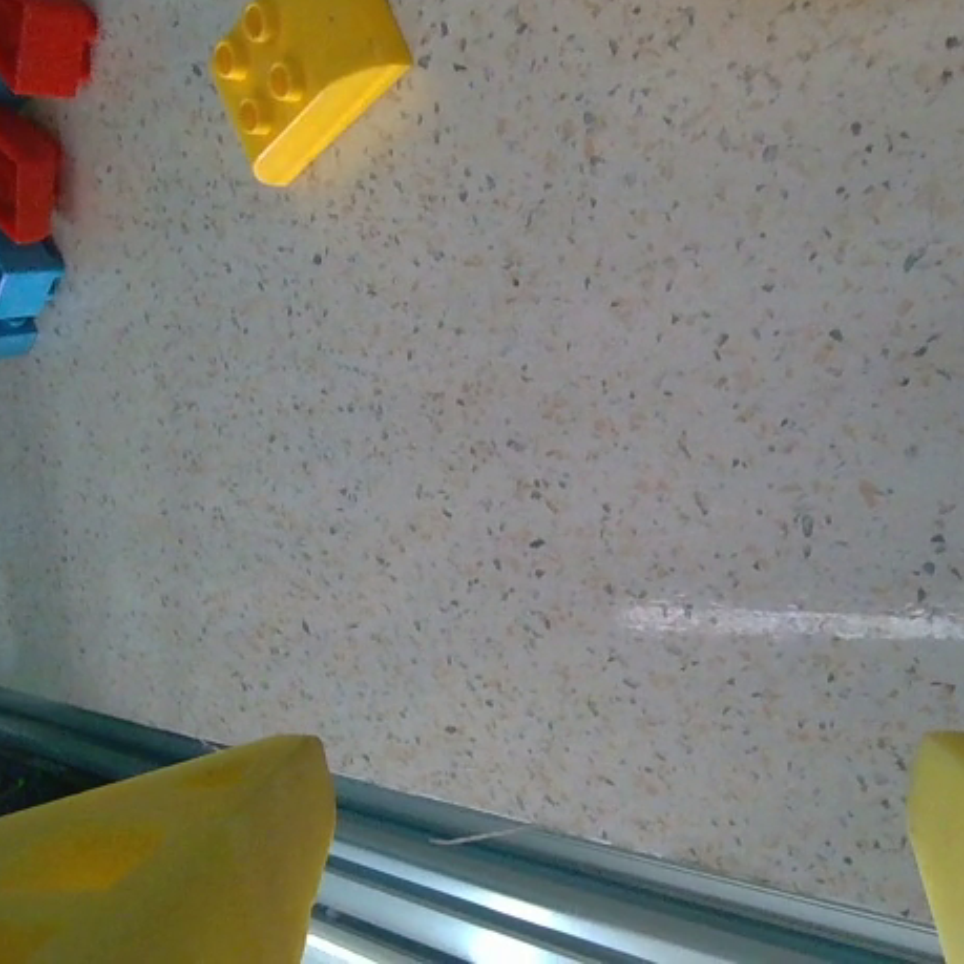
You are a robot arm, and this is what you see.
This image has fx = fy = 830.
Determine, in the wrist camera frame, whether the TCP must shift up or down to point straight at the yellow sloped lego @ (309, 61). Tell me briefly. Up, in the image.
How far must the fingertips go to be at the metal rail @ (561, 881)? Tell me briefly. Distance is 20.7 cm.
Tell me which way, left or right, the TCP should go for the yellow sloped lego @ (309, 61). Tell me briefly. It's left for the yellow sloped lego @ (309, 61).
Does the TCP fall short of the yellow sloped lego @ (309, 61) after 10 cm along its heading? Yes.
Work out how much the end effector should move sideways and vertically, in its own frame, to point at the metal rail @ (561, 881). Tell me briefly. Move 1.7 cm to the left and 17.2 cm down.
